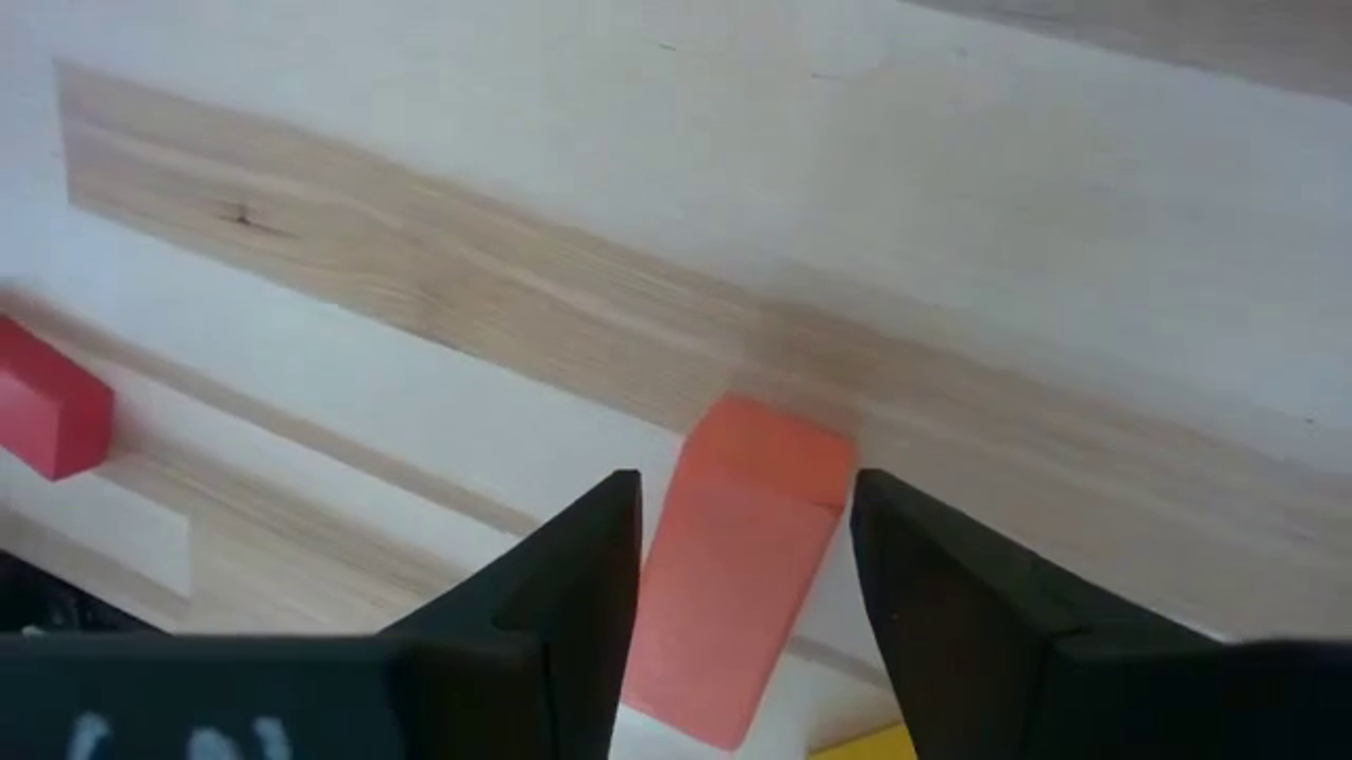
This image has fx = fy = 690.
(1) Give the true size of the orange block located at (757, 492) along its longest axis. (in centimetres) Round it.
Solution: Estimated 6 centimetres.
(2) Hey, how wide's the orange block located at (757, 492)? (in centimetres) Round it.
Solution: About 3 centimetres, judging by the image.
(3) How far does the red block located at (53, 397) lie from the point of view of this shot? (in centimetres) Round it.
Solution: It's 18 centimetres away.
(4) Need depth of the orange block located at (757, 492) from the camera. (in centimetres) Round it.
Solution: Roughly 11 centimetres from the viewpoint.
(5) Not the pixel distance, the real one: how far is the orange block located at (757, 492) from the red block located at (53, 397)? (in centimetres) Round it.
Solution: My estimate is 19 centimetres.
